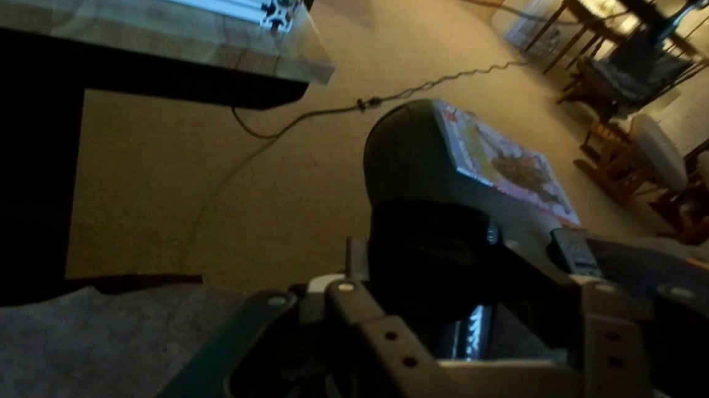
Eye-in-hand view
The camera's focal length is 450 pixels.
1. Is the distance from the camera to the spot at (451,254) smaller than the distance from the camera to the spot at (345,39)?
yep
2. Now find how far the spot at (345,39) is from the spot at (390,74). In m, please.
Looks like 0.29 m.
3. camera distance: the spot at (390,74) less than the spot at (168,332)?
nope
